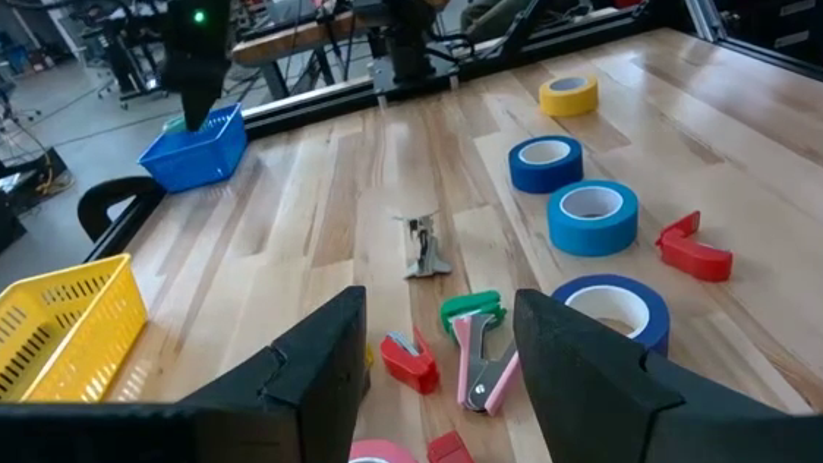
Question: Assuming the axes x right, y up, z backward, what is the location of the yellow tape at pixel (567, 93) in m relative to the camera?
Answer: 0.180, 0.153, -0.508

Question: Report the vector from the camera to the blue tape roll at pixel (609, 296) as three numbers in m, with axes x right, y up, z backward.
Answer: 0.118, -0.034, -0.266

